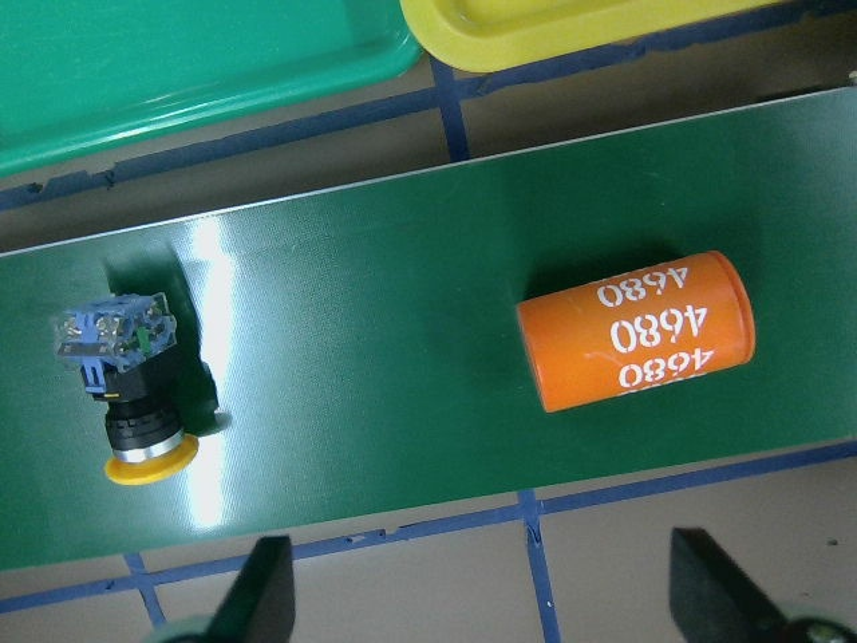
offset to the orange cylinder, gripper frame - 3.0 inches right, then 1.9 inches up, then 3.1 inches forward
